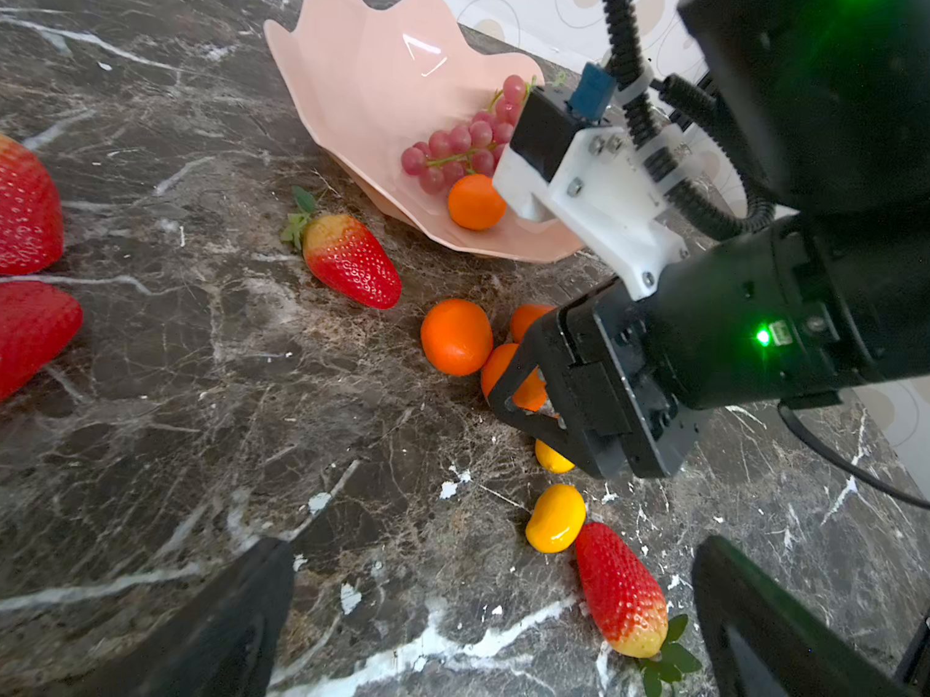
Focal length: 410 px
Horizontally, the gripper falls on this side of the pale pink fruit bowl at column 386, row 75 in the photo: right
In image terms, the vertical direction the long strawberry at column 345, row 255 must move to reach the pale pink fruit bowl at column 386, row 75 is up.
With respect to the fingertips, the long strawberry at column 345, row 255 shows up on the left side of the frame.
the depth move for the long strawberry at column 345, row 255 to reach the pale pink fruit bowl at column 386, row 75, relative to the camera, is farther
